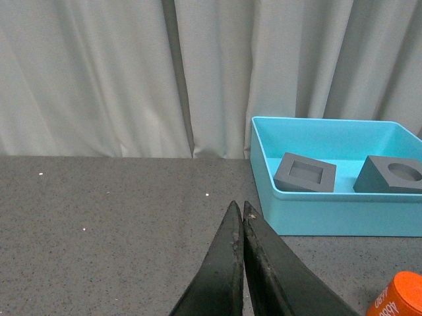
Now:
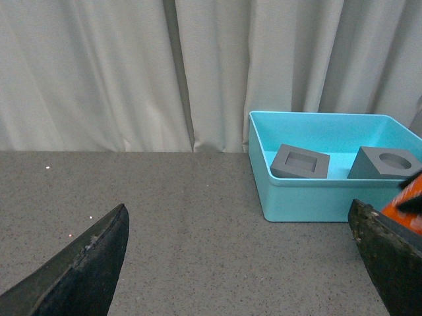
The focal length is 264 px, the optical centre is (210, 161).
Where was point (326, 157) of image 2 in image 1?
[332, 167]
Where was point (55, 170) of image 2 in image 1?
[48, 177]
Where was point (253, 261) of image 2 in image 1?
hidden
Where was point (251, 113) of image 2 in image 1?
[253, 118]
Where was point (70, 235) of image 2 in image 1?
[62, 249]
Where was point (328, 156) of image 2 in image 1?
[334, 166]
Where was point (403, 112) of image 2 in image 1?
[412, 118]
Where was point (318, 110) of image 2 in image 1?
[324, 115]
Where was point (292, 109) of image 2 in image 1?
[296, 115]
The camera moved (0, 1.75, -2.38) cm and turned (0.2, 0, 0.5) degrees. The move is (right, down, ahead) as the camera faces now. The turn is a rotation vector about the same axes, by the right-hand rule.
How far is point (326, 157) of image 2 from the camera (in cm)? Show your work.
Match in image 1: (332, 167)
Lens distortion: small
Corrected for the turn = (332, 167) rotated by (-0.2, 0, -0.5) degrees = (332, 167)
Disparity in y = 167 - 157 = 10 px
Pixels from centre = 167 - 161 = 6 px
Depth = (focal length × move down - pixels from centre × move ahead) / disparity = (264 × 1.75 - 6 × (-2.38)) / 10 = (462 - (-14.28)) / 10 = 476.28 / 10 = 47.6 cm
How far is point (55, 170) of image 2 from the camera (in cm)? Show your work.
Match in image 1: (48, 177)
Lens distortion: small
Corrected for the turn = (48, 177) rotated by (-0.2, 0, -0.5) degrees = (48, 179)
Disparity in y = 179 - 170 = 9 px, too small to triangulate
Depth by eye ≈ 55.6 cm
